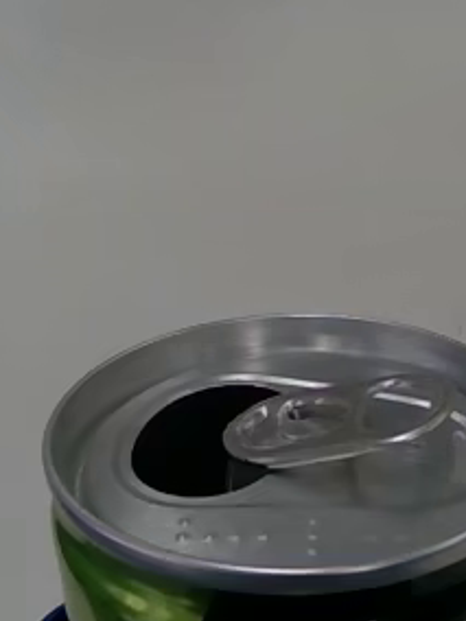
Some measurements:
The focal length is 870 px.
pixel (x=263, y=272) distance to camera: 285 mm
depth at pixel (x=149, y=119): 366 mm
pixel (x=338, y=92) distance from viewpoint: 362 mm
